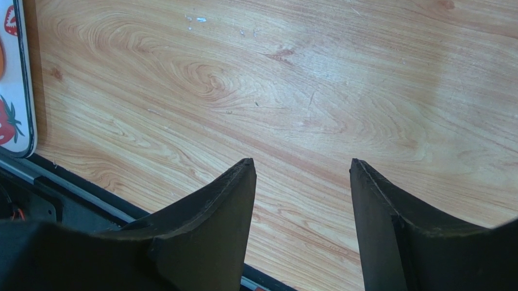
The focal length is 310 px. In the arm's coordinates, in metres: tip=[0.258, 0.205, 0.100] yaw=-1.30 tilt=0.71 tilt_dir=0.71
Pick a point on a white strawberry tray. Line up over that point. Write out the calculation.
White strawberry tray: at (16, 131)
Spot straight below the gripper: (344, 125)
Offset right in the image ≈ -0.399 m
Offset up in the image ≈ -0.035 m
Image right, in the arm's axes = (cos(yaw), sin(yaw)) = (cos(-1.30), sin(-1.30)) = (0.267, -0.964)
Image up, in the arm's axes = (-sin(yaw), cos(yaw)) = (0.964, 0.267)
Move = offset right * image right + offset up * image up = -0.399 * (0.267, -0.964) + (-0.035) * (0.964, 0.267) = (-0.140, 0.375) m
New position = tip + move = (0.258, 0.205) + (-0.140, 0.375) = (0.118, 0.580) m
Length of the move = sqrt((-0.140)^2 + 0.375^2) = 0.400 m
Lined up before moving (within 0.02 m)? 0.400 >= 0.02, so no
